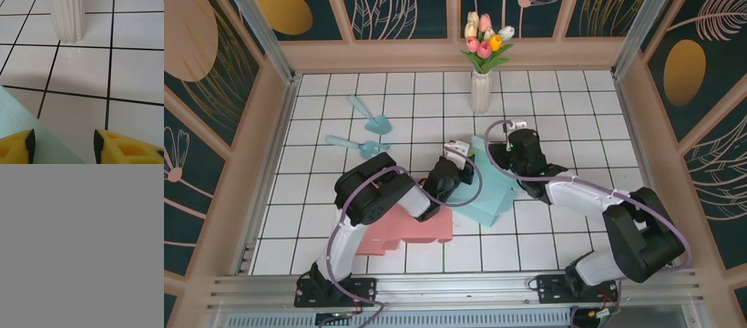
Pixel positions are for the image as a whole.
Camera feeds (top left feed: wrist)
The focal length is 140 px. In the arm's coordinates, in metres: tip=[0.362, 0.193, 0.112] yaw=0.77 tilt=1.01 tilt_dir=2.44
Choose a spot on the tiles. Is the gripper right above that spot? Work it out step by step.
Tiles: at (139, 74)
Where the gripper would land: (77, 153)
Error right in the image ≈ 0.105 m
Error up in the image ≈ 0.108 m
Image right, in the arm's axes = (cos(yaw), sin(yaw)) = (cos(0.77), sin(0.77)) = (0.718, 0.696)
Image up, in the arm's axes = (-sin(yaw), cos(yaw)) = (-0.696, 0.718)
Move = error right × image right + error up × image up = 0.105 × (0.718, 0.696) + 0.108 × (-0.696, 0.718) = (0.000, 0.151) m
New position = tip + move = (0.362, 0.193) + (0.000, 0.151) = (0.362, 0.344) m
Distance to move = √(0.000² + 0.151²) = 0.151 m
Lined up (within 0.02 m)? 0.151 ≥ 0.02, so no
